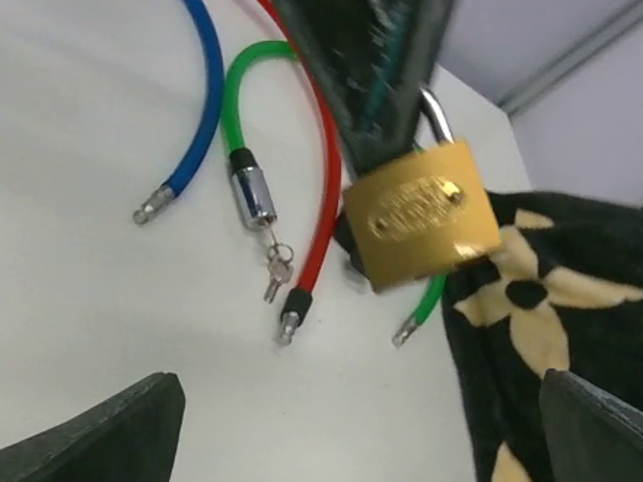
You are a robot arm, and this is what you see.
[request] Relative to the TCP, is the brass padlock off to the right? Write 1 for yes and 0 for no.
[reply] 1
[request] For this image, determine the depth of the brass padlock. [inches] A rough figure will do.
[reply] 6 in
